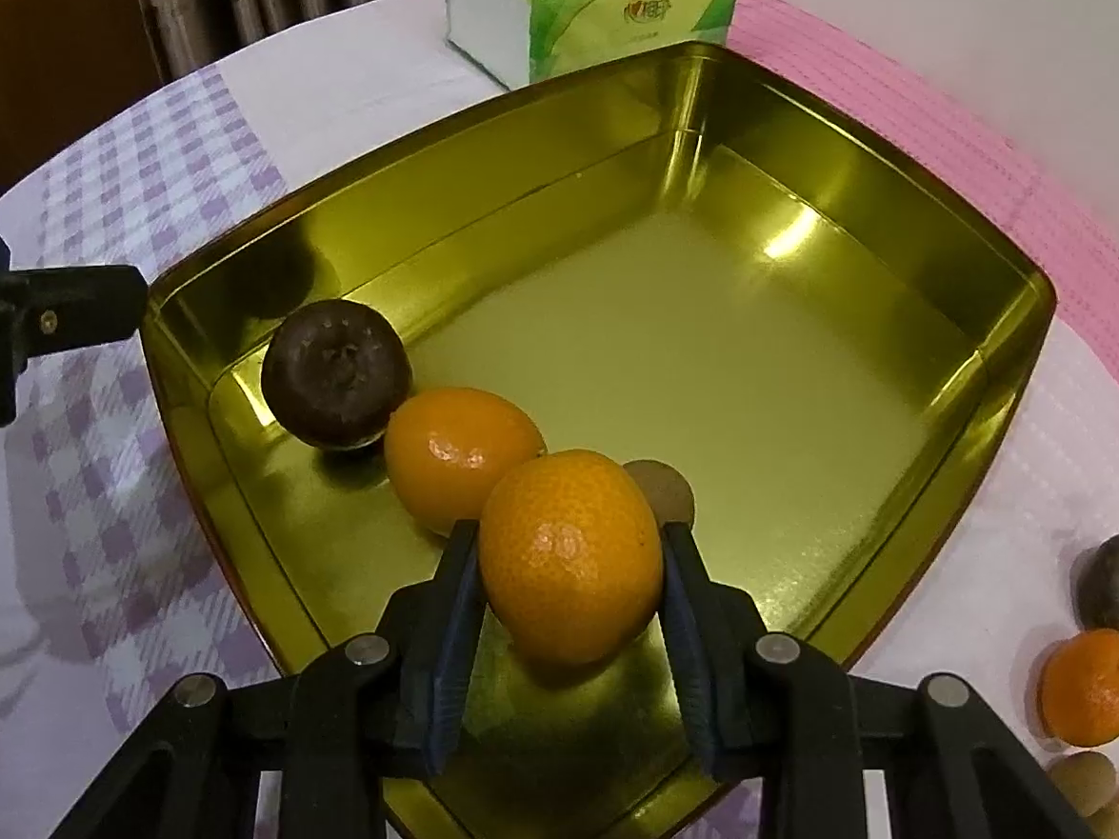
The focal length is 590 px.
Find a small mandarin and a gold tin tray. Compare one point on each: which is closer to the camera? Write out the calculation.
Small mandarin: pixel (449, 441), depth: about 13.2 cm
Gold tin tray: pixel (666, 251), depth: about 20.5 cm
Comparison: 13.2 < 20.5
Closer to the camera: small mandarin
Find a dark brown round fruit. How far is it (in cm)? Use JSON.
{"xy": [337, 364], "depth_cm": 14.4}
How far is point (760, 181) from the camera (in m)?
0.23
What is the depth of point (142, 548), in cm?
13.9
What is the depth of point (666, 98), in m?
0.22
